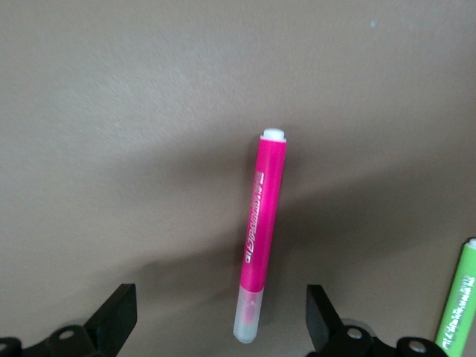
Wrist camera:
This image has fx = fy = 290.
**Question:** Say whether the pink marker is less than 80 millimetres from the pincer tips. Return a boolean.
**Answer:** True

